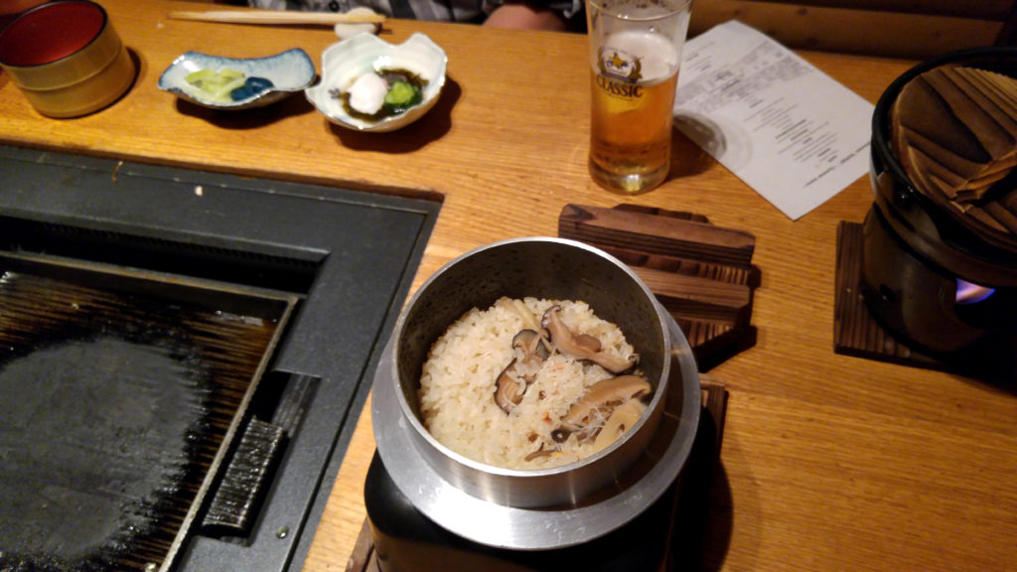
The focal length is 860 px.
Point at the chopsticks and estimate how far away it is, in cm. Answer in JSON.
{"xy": [277, 16], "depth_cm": 75.0}
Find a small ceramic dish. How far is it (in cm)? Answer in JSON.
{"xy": [268, 69], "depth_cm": 70.5}
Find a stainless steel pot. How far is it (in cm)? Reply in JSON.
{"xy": [555, 488], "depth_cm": 37.9}
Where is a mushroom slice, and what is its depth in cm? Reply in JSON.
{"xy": [582, 344], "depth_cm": 46.1}
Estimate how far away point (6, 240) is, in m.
0.658
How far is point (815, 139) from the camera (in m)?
0.630
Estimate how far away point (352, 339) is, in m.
0.548
